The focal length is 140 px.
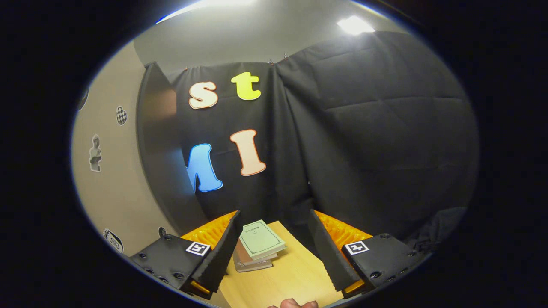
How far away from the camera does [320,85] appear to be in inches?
26.61

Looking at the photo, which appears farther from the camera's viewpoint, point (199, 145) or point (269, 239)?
point (199, 145)

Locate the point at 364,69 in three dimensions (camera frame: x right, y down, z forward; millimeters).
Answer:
(480, -531, 462)

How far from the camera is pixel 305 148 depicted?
813 mm

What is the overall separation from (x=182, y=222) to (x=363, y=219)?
926mm

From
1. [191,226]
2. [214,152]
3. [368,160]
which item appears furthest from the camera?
[214,152]

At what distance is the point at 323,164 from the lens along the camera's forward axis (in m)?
0.765

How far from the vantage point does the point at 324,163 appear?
76.2 cm

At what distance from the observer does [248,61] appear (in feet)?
2.835

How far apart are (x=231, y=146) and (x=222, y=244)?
2.425 ft

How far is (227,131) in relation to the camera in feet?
2.506

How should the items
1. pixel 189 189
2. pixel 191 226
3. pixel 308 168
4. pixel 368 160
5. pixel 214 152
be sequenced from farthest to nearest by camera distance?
pixel 308 168 → pixel 214 152 → pixel 368 160 → pixel 189 189 → pixel 191 226

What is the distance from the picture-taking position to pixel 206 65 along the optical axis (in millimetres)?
698

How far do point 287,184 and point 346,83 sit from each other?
80.0 cm

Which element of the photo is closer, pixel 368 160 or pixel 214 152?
pixel 368 160

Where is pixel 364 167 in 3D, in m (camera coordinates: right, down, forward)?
(0.482, 0.062, 0.620)

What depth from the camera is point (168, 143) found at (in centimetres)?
35.6

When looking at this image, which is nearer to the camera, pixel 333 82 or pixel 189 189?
pixel 189 189

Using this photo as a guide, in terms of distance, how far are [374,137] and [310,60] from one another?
0.683 m

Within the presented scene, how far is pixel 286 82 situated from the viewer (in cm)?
84.1

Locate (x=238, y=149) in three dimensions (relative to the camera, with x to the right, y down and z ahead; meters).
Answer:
(-0.215, -0.053, 0.794)

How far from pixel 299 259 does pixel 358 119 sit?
828 millimetres

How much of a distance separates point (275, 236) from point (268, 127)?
0.726m
